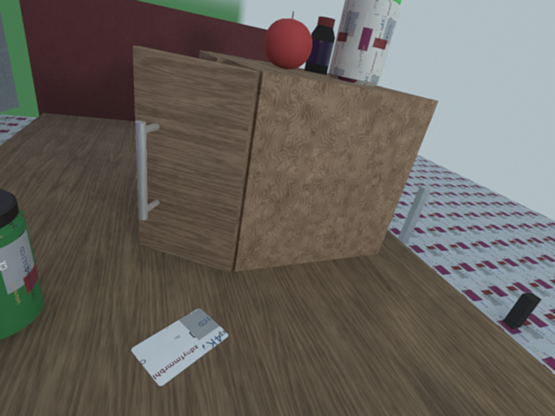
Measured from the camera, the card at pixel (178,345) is 32.2 centimetres away.
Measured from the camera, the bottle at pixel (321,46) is 53.5 centimetres away.
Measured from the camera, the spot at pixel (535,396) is 34.4 centimetres away.
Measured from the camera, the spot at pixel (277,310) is 39.0 centimetres away.
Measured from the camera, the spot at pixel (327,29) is 52.8 centimetres away.
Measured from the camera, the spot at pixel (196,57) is 100.8 centimetres away.
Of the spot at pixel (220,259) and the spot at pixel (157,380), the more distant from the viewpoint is the spot at pixel (220,259).
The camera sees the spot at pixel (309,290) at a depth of 43.7 centimetres.
